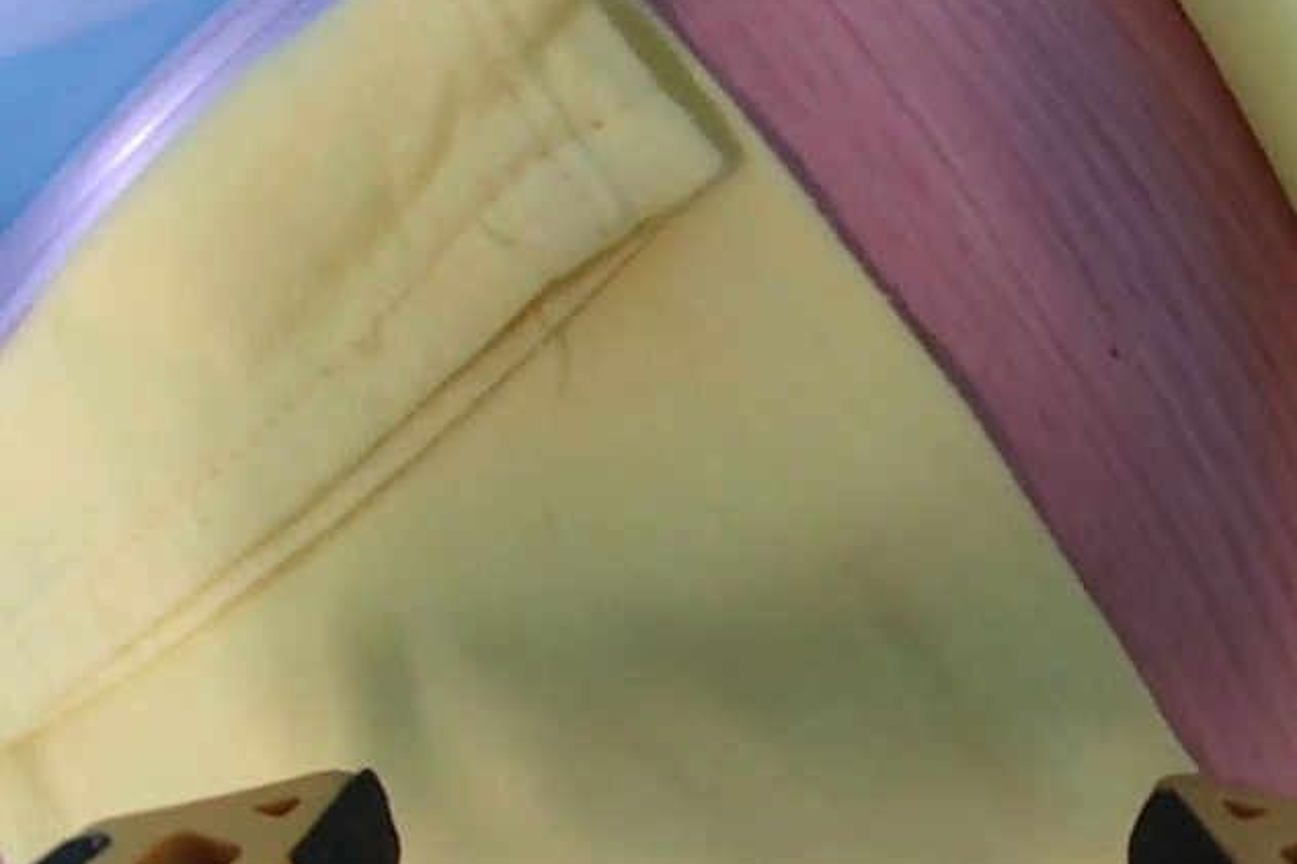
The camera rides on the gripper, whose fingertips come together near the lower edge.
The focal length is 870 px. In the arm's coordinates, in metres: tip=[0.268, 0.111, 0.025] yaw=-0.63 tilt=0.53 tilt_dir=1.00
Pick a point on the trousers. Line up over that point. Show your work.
Trousers: pixel (678, 653)
Going straight down, the gripper lands at: (791, 780)
Error right in the picture ≈ -0.016 m
Error up in the picture ≈ 0.018 m
Picture right, in the arm's axes = (cos(yaw), sin(yaw)) = (cos(-0.63), sin(-0.63)) = (0.808, -0.589)
Picture up, in the arm's axes = (-sin(yaw), cos(yaw)) = (0.589, 0.808)
Move = error right × picture right + error up × picture up = -0.016 × (0.808, -0.589) + 0.018 × (0.589, 0.808) = (-0.002, 0.024) m
Target = tip + move = (0.268, 0.111) + (-0.002, 0.024) = (0.266, 0.135) m
Length of the move = √((-0.002)² + 0.024²) = 0.024 m
Lined up already (within 0.02 m)? 0.024 ≥ 0.02, so no
